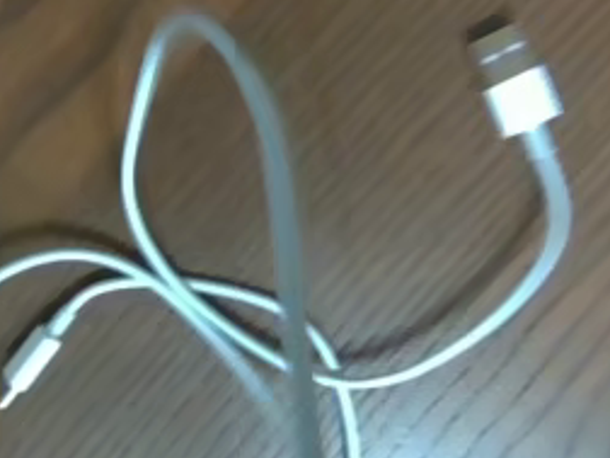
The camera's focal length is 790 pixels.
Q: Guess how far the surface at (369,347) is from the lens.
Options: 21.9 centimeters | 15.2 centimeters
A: 21.9 centimeters
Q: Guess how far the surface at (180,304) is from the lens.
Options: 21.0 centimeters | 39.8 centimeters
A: 21.0 centimeters
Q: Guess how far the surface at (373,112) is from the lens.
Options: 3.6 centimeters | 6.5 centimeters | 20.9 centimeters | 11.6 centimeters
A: 20.9 centimeters
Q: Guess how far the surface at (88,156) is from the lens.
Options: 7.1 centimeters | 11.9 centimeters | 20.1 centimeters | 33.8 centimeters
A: 20.1 centimeters
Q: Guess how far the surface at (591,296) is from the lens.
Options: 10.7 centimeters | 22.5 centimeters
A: 22.5 centimeters
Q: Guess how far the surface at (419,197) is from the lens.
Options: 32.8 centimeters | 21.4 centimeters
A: 21.4 centimeters
